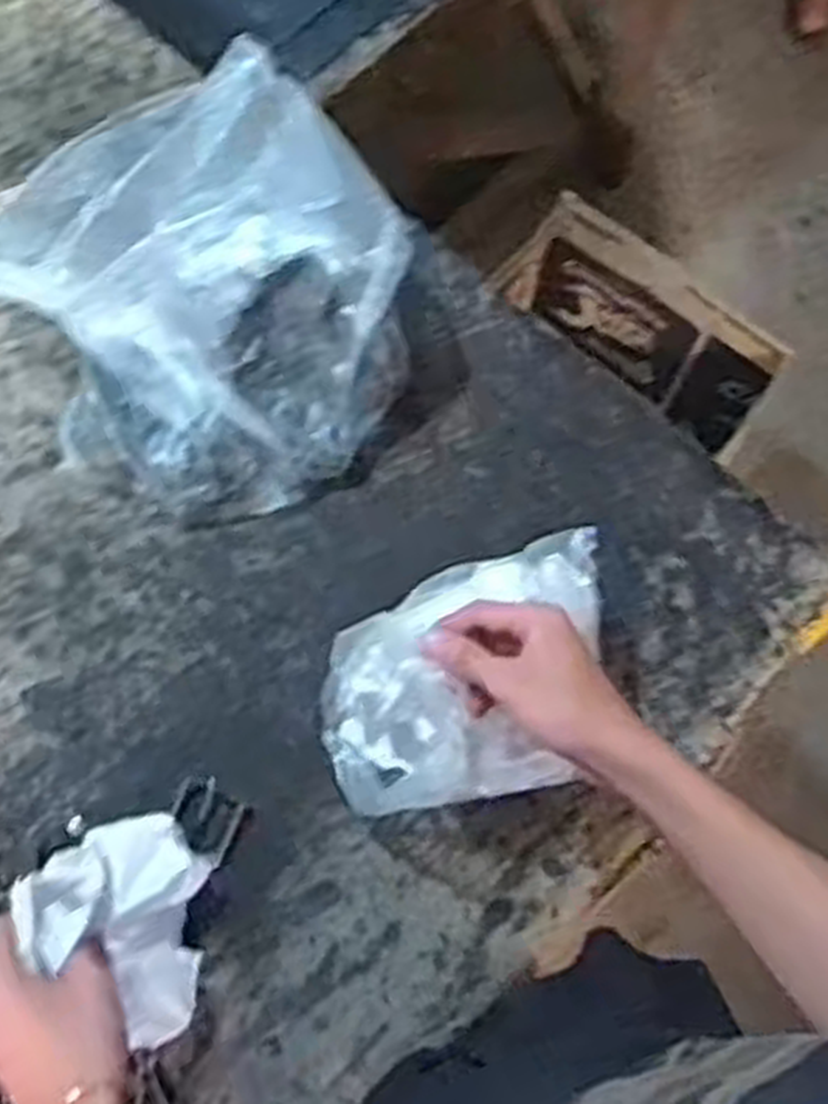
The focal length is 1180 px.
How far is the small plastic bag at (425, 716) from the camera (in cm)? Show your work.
Endpoints: (596, 528), (355, 812)
Real size: about 23.3 cm
Apparent size = sqrt((596 - 355)^2 + (812 - 528)^2) = 372 px
Depth = focal length * real size / apparent size = 1180 * 23.3 / 372 = 73.9 cm
